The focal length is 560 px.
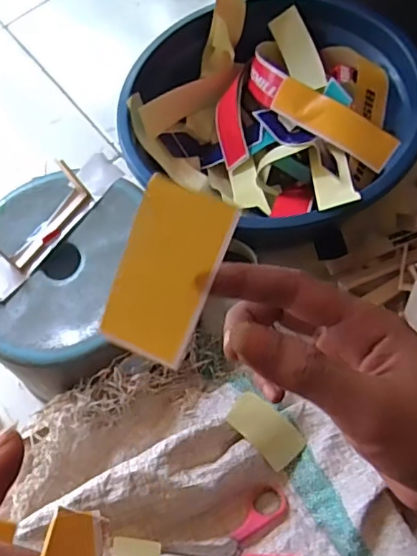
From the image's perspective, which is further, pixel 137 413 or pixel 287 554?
pixel 137 413

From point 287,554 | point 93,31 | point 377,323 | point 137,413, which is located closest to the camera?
point 377,323

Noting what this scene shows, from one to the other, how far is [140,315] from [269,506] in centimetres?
34.7

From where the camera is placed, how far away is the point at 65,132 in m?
0.85

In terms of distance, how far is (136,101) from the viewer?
0.68 m

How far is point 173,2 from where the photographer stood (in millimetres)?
965

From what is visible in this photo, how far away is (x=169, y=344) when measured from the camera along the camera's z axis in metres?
0.26

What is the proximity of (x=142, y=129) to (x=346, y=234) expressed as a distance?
0.936 ft

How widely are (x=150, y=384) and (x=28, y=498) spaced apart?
0.15 meters

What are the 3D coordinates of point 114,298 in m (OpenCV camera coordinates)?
(-0.044, 0.009, 0.259)

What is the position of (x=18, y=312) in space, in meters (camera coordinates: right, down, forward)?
(-0.190, 0.035, 0.553)

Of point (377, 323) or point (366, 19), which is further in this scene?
point (366, 19)

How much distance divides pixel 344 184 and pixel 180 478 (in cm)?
36.3

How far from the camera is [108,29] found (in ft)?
3.14

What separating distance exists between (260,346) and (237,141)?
516 mm

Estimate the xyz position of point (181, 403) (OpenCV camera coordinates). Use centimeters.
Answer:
(-2.7, 12.6, 55.8)

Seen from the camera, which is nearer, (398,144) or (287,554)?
(287,554)

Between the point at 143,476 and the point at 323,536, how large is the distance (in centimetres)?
17.2

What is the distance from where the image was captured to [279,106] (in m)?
0.69

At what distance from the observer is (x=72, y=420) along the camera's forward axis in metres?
0.53

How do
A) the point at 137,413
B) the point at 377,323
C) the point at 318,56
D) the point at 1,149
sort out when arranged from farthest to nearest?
the point at 1,149 → the point at 318,56 → the point at 137,413 → the point at 377,323

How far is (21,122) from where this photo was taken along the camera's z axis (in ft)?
2.87

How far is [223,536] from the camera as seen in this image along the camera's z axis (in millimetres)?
521
